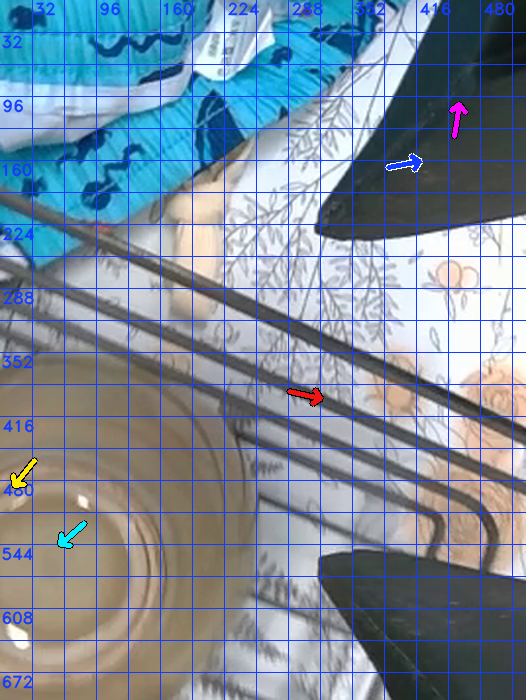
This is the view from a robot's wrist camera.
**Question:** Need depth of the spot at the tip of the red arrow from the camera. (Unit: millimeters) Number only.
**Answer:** 273

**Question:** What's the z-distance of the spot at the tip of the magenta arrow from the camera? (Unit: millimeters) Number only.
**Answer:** 82

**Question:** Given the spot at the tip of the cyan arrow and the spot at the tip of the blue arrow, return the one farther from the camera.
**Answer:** spot at the tip of the cyan arrow

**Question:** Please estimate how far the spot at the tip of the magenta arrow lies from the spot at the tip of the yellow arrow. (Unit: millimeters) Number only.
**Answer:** 137

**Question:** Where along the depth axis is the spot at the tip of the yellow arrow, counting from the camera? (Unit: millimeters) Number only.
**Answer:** 178

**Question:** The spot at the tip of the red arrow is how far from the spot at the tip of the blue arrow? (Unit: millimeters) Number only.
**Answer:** 177

